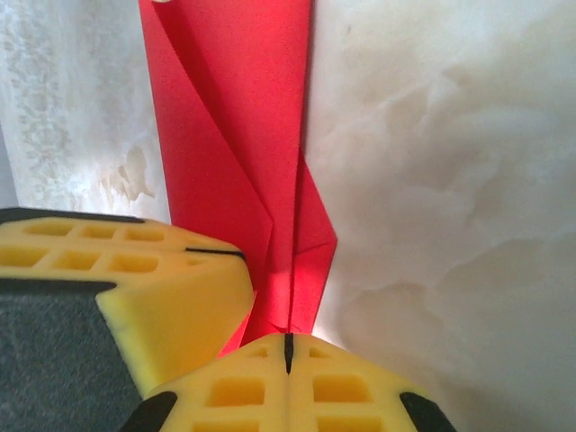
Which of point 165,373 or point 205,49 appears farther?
point 205,49

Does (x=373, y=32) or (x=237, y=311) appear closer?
(x=373, y=32)

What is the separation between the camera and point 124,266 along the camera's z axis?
87mm

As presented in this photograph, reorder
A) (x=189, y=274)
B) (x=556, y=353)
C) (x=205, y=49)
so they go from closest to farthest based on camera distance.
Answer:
(x=556, y=353), (x=189, y=274), (x=205, y=49)

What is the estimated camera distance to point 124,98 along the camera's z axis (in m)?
0.176

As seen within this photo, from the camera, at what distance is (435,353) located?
0.078 meters

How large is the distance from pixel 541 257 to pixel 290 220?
0.059 m

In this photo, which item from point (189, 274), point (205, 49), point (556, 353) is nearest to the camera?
point (556, 353)

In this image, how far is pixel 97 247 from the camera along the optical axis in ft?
0.287

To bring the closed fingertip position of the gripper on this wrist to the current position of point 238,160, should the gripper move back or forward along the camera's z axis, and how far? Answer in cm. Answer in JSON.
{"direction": "forward", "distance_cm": 1.8}

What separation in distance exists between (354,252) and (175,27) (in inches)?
3.78

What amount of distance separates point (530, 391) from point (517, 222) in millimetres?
32

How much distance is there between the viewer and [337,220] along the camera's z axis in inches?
3.61

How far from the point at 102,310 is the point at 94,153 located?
0.192 metres

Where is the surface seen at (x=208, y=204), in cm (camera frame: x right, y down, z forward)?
(-2.8, -0.5, 12.7)

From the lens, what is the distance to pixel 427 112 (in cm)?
7.0

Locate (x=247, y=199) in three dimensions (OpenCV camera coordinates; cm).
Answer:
(-1.3, -0.6, 11.1)

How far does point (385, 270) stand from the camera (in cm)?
8.4

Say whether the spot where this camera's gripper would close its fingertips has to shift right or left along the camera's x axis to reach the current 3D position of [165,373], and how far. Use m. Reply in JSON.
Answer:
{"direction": "left", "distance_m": 0.027}

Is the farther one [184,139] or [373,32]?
[184,139]

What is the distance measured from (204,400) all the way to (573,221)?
6.9 centimetres

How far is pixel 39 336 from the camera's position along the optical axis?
6.5 centimetres

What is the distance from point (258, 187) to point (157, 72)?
0.217 feet

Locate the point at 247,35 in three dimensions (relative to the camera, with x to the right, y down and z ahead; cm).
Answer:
(-1.1, -5.1, 9.7)

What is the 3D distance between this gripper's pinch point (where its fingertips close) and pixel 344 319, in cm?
1.7

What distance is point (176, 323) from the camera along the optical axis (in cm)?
7.9

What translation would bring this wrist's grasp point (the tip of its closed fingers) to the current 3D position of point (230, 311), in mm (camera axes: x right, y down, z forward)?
(-16, -11, 1)
